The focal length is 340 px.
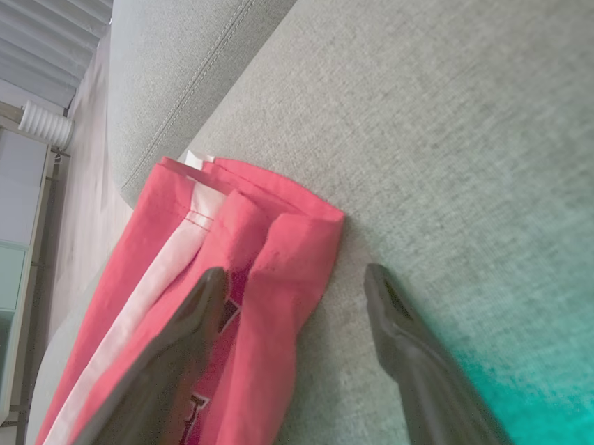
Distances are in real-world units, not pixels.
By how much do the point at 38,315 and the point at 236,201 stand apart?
2.59 metres

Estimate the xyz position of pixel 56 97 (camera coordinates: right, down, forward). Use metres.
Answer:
(-2.393, -1.251, 3.425)

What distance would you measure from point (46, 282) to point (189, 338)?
272.8 cm

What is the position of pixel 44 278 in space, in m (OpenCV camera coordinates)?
(-1.723, 0.379, 2.267)

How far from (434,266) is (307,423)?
59mm

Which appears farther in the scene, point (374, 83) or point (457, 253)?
point (374, 83)

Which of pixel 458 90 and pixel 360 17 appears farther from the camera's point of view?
pixel 360 17

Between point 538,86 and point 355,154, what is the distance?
51 mm

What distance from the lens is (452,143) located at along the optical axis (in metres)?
0.09

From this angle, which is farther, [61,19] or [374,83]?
[61,19]

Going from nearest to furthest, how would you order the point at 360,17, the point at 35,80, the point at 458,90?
the point at 458,90 → the point at 360,17 → the point at 35,80

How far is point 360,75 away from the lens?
126 mm

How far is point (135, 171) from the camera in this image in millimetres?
451

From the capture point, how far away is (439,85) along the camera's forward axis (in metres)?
0.10

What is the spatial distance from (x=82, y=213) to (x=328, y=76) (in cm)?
221.8

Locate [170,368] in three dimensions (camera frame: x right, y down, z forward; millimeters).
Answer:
(-28, 32, 74)

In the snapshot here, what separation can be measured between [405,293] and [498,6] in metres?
0.08

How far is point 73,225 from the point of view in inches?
80.62

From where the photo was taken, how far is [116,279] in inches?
6.05

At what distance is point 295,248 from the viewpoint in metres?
0.11

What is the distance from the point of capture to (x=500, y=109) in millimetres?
86

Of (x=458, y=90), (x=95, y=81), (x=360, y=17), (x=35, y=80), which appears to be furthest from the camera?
(x=35, y=80)

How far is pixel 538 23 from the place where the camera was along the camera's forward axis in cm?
8.6
